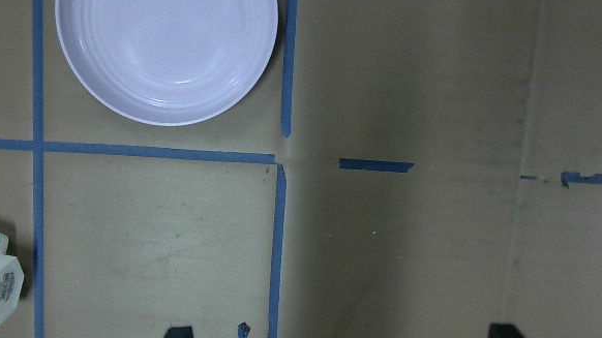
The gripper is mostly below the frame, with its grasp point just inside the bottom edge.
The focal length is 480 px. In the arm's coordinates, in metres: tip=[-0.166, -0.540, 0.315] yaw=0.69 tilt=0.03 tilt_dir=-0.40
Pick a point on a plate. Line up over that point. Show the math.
Plate: at (167, 16)
Where the gripper would land: (315, 174)
Gap right in the picture ≈ -0.139 m
Gap up in the picture ≈ 0.154 m
Picture right, in the arm's axes = (cos(yaw), sin(yaw)) = (cos(0.69), sin(0.69)) = (0.771, 0.637)
Picture up, in the arm's axes = (-sin(yaw), cos(yaw)) = (-0.637, 0.771)
Move = gap right × picture right + gap up × picture up = -0.139 × (0.771, 0.637) + 0.154 × (-0.637, 0.771) = (-0.205, 0.030) m
Target = tip + move = (-0.166, -0.540) + (-0.205, 0.030) = (-0.371, -0.510) m
Length of the move = √((-0.205)² + 0.030²) = 0.207 m
Lined up before the move (within 0.02 m)? 0.207 ≥ 0.02, so no
